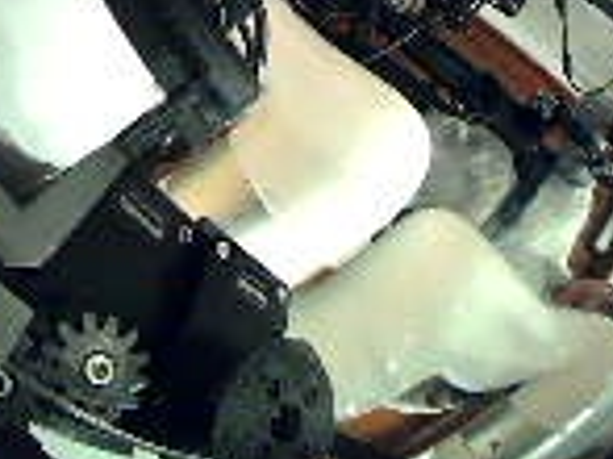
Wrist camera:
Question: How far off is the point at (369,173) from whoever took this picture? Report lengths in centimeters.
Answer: 15.7 centimeters

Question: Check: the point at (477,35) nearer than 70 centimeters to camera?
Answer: no

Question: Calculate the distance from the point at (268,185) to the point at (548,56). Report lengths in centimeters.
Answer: 169.0 centimeters

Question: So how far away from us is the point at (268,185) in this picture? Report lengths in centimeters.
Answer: 15.4 centimeters

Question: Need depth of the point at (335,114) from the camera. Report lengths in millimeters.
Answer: 152 millimeters

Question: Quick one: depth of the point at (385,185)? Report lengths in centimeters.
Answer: 16.4 centimeters

